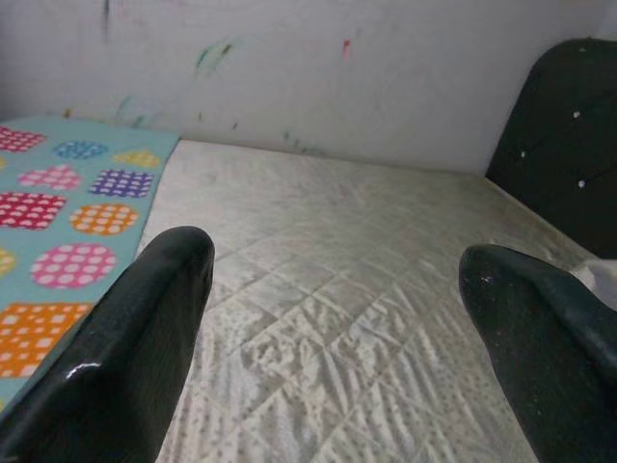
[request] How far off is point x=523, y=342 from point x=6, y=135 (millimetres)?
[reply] 1237
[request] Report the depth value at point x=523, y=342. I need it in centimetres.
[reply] 7.6
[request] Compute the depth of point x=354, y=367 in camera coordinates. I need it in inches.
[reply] 23.0
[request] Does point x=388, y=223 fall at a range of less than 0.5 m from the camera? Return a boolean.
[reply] false
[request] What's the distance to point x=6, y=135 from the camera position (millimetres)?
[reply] 975
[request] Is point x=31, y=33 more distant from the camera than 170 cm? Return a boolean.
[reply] false
